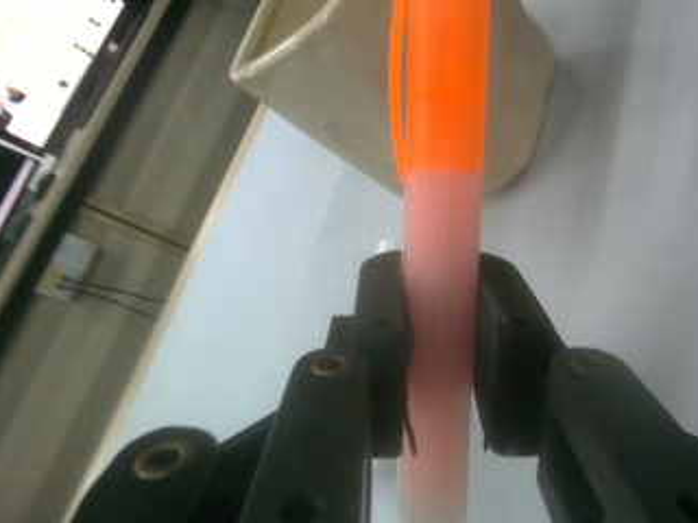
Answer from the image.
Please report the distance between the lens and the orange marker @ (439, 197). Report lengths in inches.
That's 3.2 inches.
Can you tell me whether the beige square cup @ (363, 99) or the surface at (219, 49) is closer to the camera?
Going with the beige square cup @ (363, 99).
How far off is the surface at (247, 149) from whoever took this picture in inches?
Estimated at 21.8 inches.
